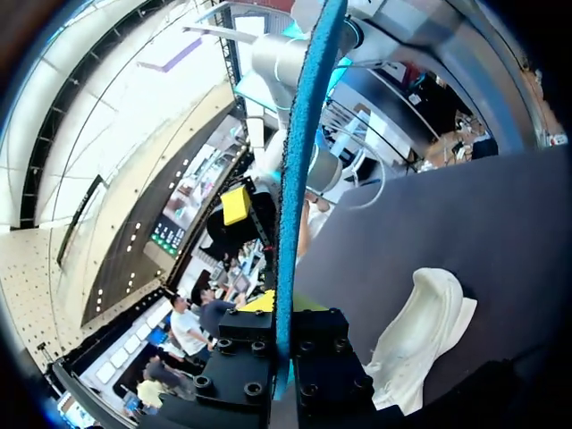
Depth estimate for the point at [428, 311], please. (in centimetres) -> 16.4 cm
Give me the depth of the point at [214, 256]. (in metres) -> 6.241 m
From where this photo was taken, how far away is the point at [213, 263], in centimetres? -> 623.7 cm
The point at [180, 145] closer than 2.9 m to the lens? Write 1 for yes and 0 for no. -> 0
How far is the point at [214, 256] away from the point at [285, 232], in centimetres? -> 676.4 cm
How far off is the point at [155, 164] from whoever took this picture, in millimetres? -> 4388 mm
